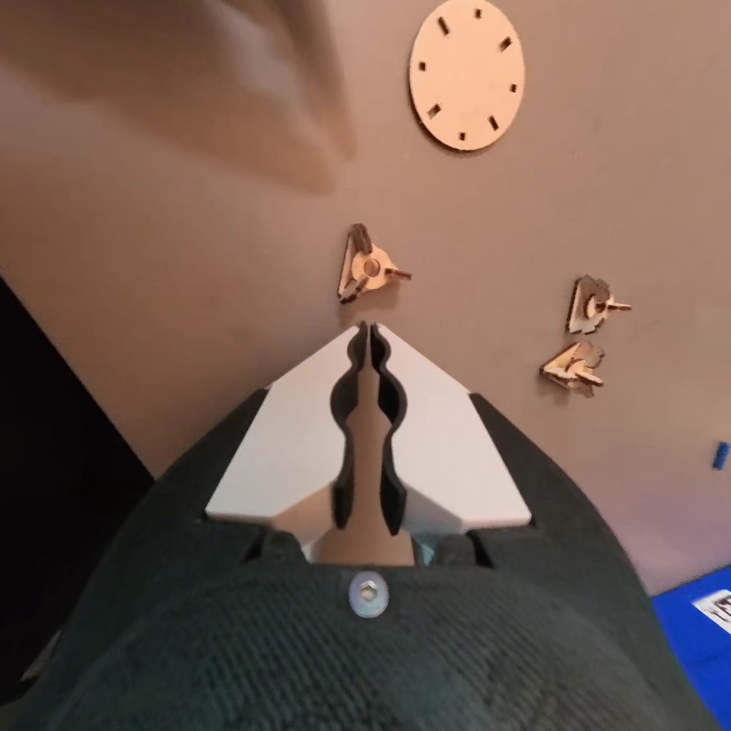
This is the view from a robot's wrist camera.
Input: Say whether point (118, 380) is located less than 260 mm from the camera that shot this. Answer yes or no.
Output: yes
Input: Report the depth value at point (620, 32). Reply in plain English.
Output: 152 mm, roughly.
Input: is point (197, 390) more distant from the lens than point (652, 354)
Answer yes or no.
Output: no
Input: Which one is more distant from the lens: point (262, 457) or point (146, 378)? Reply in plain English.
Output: Point (146, 378), by depth.
